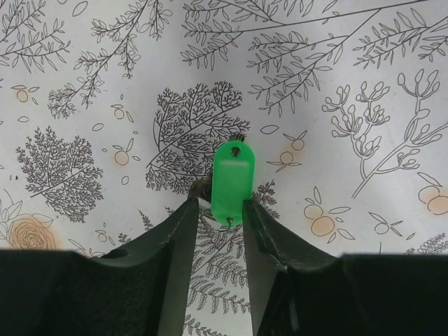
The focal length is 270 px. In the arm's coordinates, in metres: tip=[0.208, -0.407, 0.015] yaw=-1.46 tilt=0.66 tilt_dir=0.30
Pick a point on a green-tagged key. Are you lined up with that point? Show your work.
Green-tagged key: pixel (232, 180)
Going straight down, the gripper lands at: (218, 205)
Gap right in the image: about 0.008 m
Gap up in the image: about 0.014 m
Image right, in the arm's axes = (cos(yaw), sin(yaw)) = (cos(-1.46), sin(-1.46)) = (0.111, -0.994)
Image up, in the arm's axes = (-sin(yaw), cos(yaw)) = (0.994, 0.111)
Move = gap right * image right + gap up * image up = 0.008 * (0.111, -0.994) + 0.014 * (0.994, 0.111) = (0.015, -0.006) m
Goal = tip + move = (0.208, -0.407) + (0.015, -0.006) = (0.223, -0.413) m
Distance to move = sqrt(0.015^2 + (-0.006)^2) = 0.016 m
Lined up (within 0.02 m)? 0.016 < 0.02, so yes
